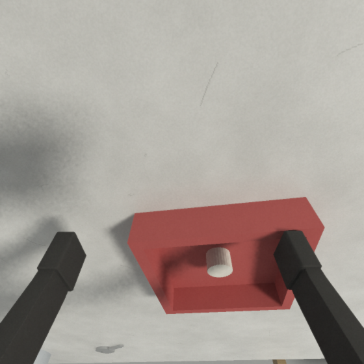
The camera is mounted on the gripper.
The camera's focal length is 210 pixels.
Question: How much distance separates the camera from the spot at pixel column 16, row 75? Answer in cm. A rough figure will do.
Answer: 8 centimetres

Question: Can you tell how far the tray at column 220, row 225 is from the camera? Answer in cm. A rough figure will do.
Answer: 11 centimetres

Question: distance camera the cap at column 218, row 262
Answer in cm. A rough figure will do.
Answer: 13 centimetres

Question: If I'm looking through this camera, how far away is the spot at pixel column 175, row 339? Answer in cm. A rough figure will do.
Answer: 29 centimetres

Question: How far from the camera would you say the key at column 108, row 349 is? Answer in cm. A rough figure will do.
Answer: 31 centimetres

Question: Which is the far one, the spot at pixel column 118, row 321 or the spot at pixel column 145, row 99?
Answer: the spot at pixel column 118, row 321

